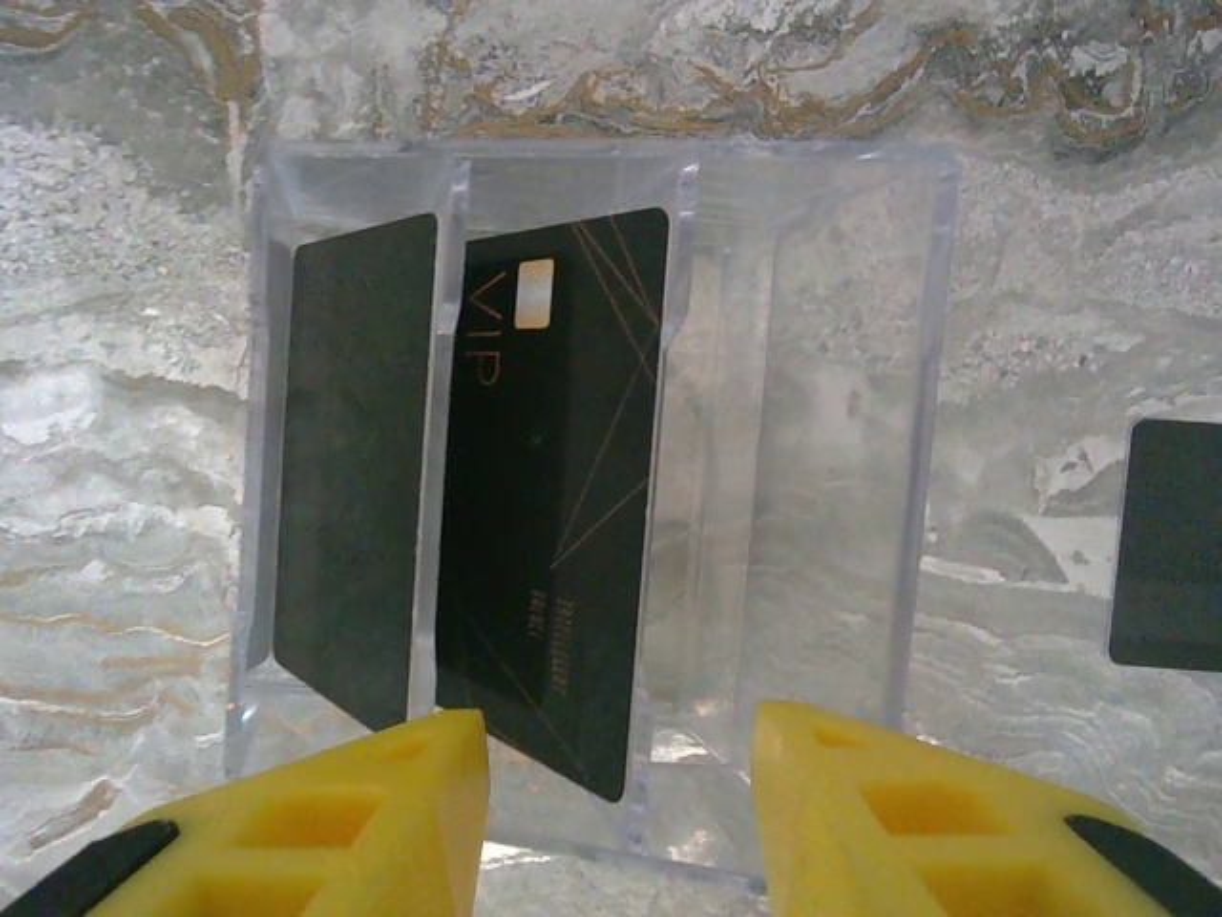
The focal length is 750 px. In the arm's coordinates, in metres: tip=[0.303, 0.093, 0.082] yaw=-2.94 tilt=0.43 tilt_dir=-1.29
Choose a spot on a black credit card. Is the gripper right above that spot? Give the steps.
Black credit card: at (554, 390)
Where the gripper would land: (624, 708)
Offset right in the image: about -0.011 m
Offset up in the image: about 0.046 m
Image right, in the arm's axes = (cos(yaw), sin(yaw)) = (cos(-2.94), sin(-2.94)) = (-0.980, -0.200)
Image up, in the arm's axes = (-sin(yaw), cos(yaw)) = (0.200, -0.980)
Move = offset right * image right + offset up * image up = -0.011 * (-0.980, -0.200) + 0.046 * (0.200, -0.980) = (0.020, -0.043) m
Goal = tip + move = (0.303, 0.093) + (0.020, -0.043) = (0.323, 0.050) m
Length of the move = sqrt(0.020^2 + (-0.043)^2) = 0.047 m
Lined up (within 0.02 m)? 0.047 >= 0.02, so no
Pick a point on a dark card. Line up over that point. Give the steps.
Dark card: at (1169, 564)
Where the gripper would land: (624, 708)
Offset right in the image: about 0.118 m
Offset up in the image: about 0.011 m
Image right, in the arm's axes = (cos(yaw), sin(yaw)) = (cos(-2.94), sin(-2.94)) = (-0.980, -0.200)
Image up, in the arm's axes = (-sin(yaw), cos(yaw)) = (0.200, -0.980)
Move = offset right * image right + offset up * image up = 0.118 * (-0.980, -0.200) + 0.011 * (0.200, -0.980) = (-0.113, -0.034) m
Goal = tip + move = (0.303, 0.093) + (-0.113, -0.034) = (0.190, 0.059) m
Length of the move = sqrt((-0.113)^2 + (-0.034)^2) = 0.118 m
Lined up before the move (within 0.02 m)? 0.118 >= 0.02, so no
